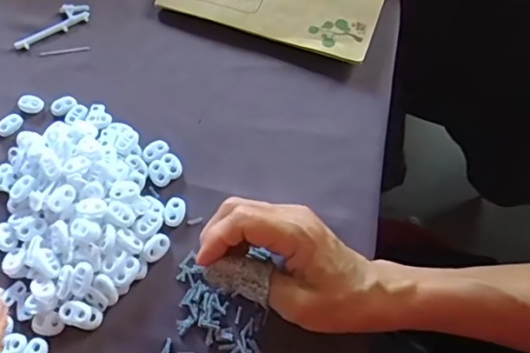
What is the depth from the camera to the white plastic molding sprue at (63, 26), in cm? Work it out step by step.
Edges: (14, 43), (89, 7)
Real size across the line of sight ≈ 8.2 cm
Size in the image = √((89 - 14)² + (43 - 7)²) = 83 px
Focal length ≈ 530 px
Depth = focal length · real size / size in the image = 530 · 8.2 / 83 = 52.4 cm
